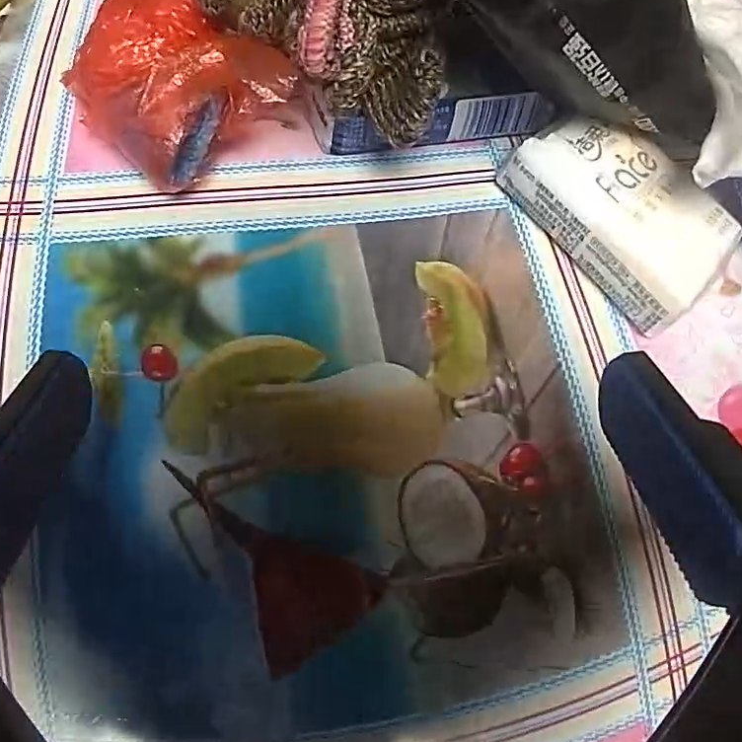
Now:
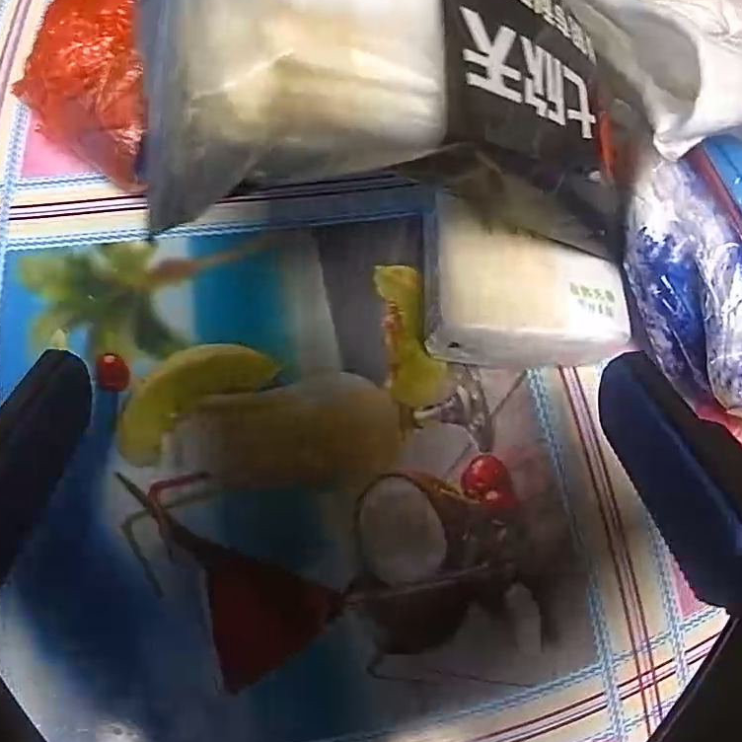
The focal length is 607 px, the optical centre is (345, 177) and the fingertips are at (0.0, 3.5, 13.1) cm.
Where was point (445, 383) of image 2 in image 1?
[484, 373]
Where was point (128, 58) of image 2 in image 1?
[176, 61]
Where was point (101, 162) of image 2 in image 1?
[143, 161]
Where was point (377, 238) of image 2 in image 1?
[418, 234]
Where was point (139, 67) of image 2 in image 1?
[186, 71]
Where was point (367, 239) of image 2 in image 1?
[408, 235]
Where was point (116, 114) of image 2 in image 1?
[160, 116]
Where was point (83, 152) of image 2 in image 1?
[126, 150]
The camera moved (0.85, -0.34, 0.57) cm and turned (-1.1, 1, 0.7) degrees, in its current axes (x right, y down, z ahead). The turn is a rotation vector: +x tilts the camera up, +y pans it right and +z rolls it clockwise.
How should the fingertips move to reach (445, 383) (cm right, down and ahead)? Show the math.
In image 1: (484, 373)
Lens distortion: too large to triangulate
Depth by eye ≈ 13.6 cm
Right of the camera ≈ 2.4 cm
Down from the camera ≈ 4.8 cm
From the fingertips = (right, down, depth) − fingertips = (2.4, 4.8, 13.6) − (0.0, 3.5, 13.1) = (2.4, 1.3, 0.5) cm
Would closing now pinch that exact spot? maybe
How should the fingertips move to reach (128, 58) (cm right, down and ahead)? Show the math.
In image 1: (176, 61)
Lens distortion: too large to triangulate
Depth by eye ≈ 14.1 cm
Right of the camera ≈ -5.4 cm
Down from the camera ≈ -2.9 cm
From the fingertips = (right, down, depth) − fingertips = (-5.4, -2.9, 14.1) − (0.0, 3.5, 13.1) = (-5.4, -6.4, 1.0) cm
Would closing now pinch that exact spot? no
